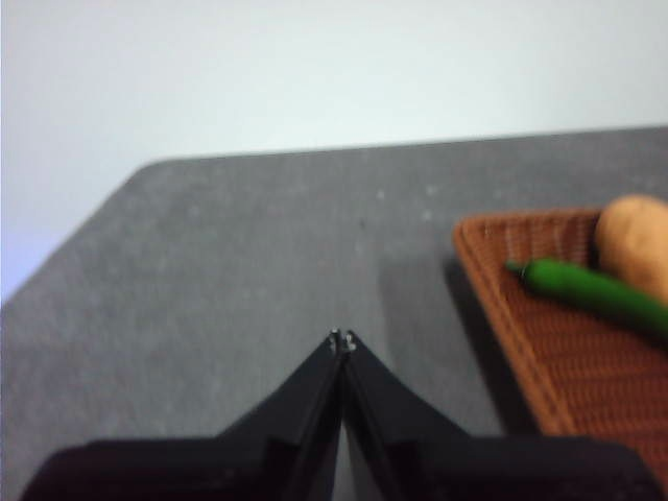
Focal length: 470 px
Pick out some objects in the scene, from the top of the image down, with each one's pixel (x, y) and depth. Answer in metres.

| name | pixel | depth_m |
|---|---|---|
| green chili pepper | [571, 284] | 0.360 |
| brown wicker basket | [576, 372] | 0.315 |

